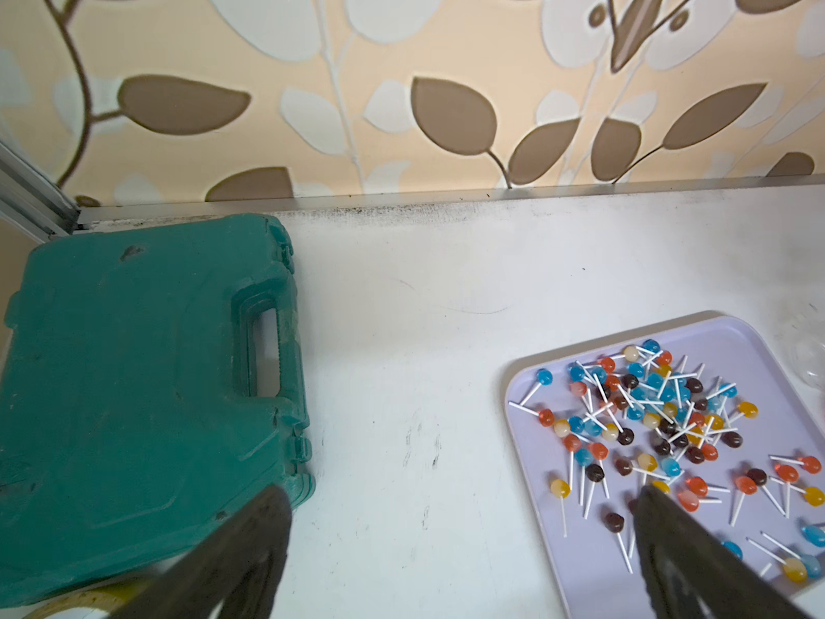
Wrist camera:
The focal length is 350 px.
(1) How far does the candies seen at (666, 424) sit from the gripper fingertips?
Solution: 12.2 in
(2) Tell the distance of the fingers tips to the green case seen at (120, 390).
Solution: 11.1 in
